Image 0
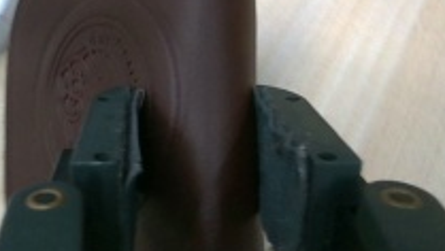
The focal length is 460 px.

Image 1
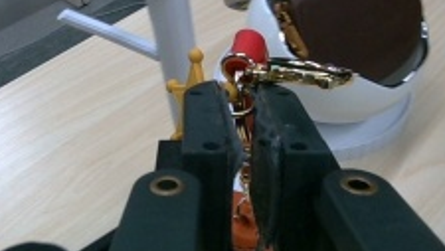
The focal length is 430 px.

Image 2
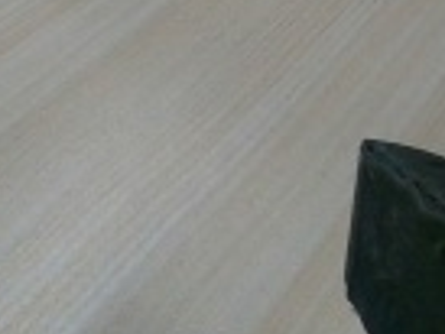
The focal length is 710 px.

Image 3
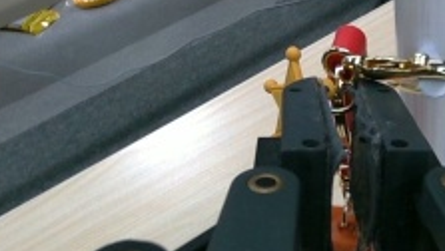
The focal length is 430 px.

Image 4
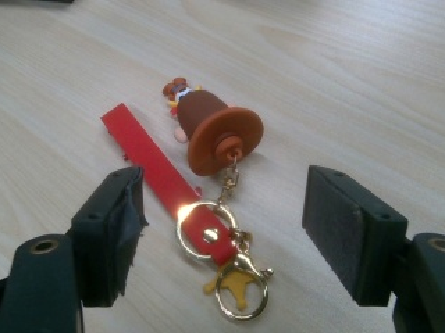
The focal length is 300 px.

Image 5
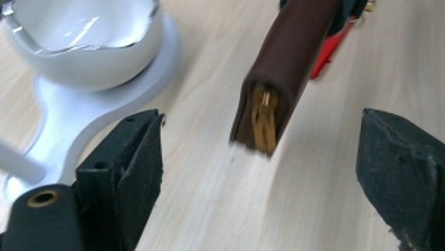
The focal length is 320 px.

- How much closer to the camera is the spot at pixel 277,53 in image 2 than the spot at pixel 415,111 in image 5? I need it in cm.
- 3.7 cm
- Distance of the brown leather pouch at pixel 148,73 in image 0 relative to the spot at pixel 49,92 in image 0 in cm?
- 5.9 cm
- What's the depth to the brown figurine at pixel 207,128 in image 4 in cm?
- 13.7 cm
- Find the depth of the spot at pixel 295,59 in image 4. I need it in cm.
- 19.3 cm
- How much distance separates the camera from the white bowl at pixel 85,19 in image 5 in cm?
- 33.5 cm
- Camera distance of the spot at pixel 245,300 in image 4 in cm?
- 13.7 cm
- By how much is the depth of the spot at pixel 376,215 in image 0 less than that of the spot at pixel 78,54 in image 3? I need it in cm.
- 184.6 cm
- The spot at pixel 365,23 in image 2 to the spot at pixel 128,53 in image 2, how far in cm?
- 7.9 cm
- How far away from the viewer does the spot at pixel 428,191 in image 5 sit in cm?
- 6.8 cm
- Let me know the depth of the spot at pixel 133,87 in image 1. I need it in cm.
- 40.9 cm
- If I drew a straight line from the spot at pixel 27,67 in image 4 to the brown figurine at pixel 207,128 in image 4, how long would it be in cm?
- 16.1 cm
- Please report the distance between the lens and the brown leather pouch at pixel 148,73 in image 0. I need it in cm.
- 10.1 cm
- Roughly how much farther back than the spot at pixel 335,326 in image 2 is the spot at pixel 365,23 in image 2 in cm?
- 6.7 cm
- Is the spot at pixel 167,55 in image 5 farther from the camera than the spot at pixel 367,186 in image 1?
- yep
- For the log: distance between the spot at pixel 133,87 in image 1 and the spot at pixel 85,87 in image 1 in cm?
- 4.9 cm
